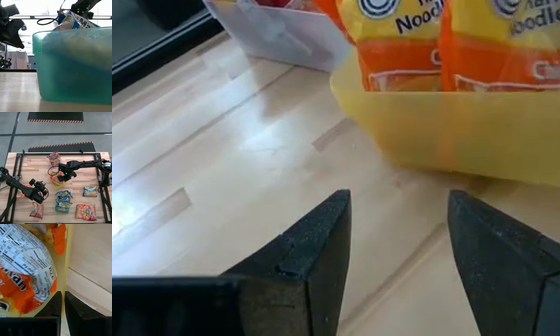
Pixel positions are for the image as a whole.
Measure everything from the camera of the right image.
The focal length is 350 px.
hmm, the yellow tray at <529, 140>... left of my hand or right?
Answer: Right
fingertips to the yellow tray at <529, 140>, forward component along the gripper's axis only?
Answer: Roughly 6.2 cm
